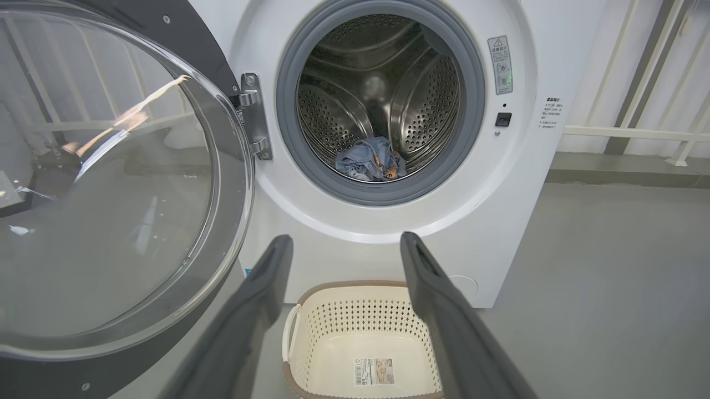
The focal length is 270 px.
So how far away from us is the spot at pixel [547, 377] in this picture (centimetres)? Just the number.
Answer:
47.8
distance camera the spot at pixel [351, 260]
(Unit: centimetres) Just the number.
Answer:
55.0
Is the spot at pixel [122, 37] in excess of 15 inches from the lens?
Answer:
no
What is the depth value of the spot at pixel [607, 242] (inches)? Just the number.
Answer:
31.0
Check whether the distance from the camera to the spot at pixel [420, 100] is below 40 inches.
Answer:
yes
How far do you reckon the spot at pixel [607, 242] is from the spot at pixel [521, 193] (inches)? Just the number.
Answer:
24.0
